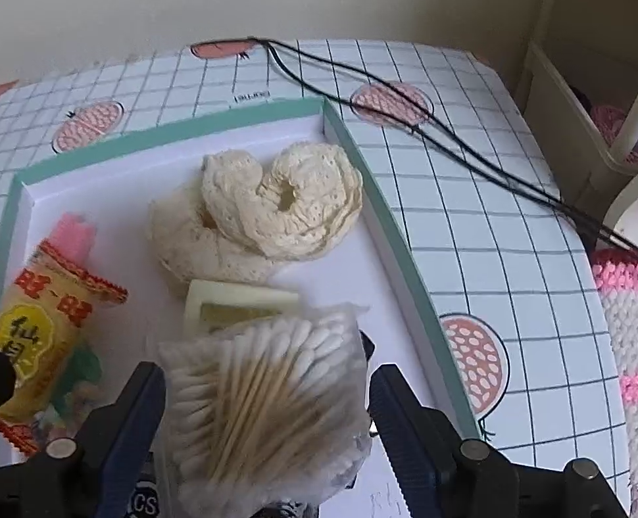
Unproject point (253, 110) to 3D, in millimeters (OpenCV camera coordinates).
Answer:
(-42, -100, 254)

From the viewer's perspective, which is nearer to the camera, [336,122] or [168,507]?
[168,507]

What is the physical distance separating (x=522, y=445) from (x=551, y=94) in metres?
0.361

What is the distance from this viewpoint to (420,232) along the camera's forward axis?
0.238m

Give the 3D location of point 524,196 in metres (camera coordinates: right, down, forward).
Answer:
(0.147, -0.043, 0.258)

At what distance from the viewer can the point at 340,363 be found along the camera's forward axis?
0.131m

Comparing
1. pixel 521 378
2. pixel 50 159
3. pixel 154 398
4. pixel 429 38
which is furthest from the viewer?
pixel 429 38

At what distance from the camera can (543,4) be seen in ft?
1.118

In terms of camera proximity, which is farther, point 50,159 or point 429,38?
point 429,38

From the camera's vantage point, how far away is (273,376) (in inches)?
5.03

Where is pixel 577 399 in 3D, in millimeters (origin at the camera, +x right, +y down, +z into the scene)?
(148, 76, 183)

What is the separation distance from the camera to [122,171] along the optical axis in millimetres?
252

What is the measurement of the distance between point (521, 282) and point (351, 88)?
0.204 metres

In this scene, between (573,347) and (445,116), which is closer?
(573,347)

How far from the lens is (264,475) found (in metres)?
0.113

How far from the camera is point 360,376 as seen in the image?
0.131 metres

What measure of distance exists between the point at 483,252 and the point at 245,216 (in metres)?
0.144

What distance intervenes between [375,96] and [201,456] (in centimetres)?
28.9

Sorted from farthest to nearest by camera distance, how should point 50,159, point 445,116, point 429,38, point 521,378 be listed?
point 429,38, point 445,116, point 50,159, point 521,378

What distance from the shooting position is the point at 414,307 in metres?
0.191

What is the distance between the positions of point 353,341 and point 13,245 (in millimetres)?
225

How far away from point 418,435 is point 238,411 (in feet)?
0.211

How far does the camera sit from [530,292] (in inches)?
8.61
